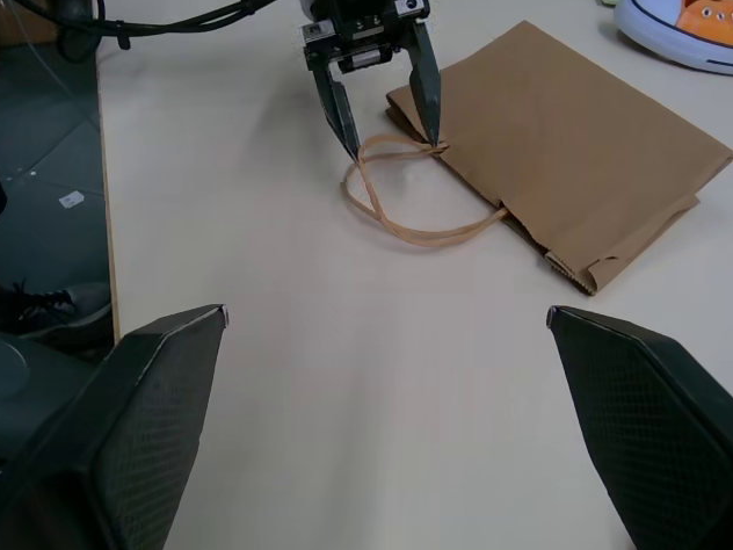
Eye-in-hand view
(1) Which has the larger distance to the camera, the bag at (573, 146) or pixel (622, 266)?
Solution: bag at (573, 146)
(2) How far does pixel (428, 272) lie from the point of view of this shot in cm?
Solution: 27.4
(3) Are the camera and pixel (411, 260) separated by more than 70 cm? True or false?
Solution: false
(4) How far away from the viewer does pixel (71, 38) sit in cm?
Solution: 32.1
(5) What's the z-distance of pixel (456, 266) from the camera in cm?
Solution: 27.6
